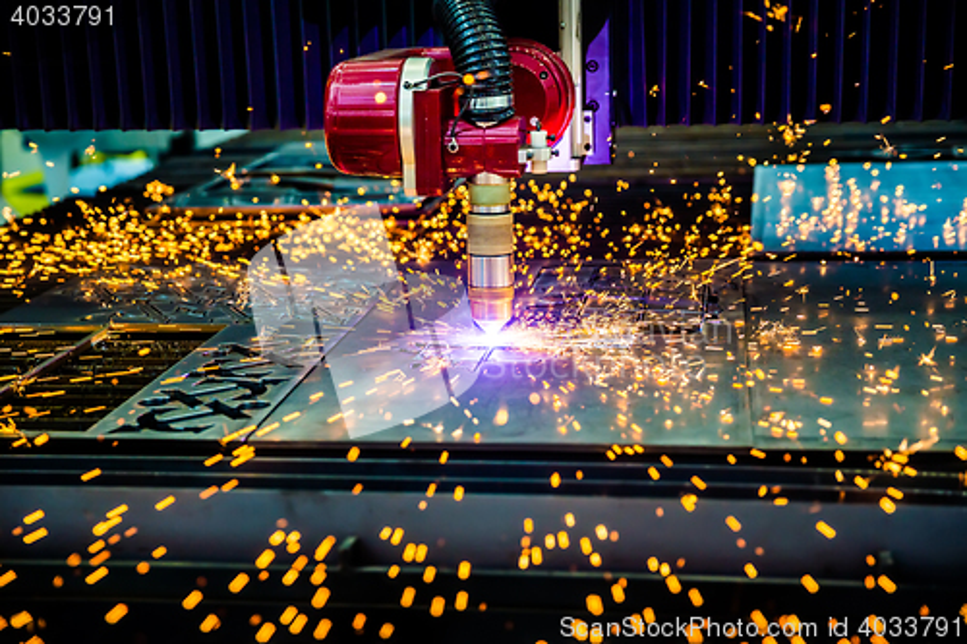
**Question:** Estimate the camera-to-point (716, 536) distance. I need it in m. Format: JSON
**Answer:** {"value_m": 1.38}

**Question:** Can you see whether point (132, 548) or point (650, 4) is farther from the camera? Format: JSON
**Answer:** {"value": "point (650, 4)"}

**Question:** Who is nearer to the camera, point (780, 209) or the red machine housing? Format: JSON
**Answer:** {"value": "red machine housing"}

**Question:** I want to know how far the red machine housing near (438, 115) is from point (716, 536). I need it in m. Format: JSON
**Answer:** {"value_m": 0.59}

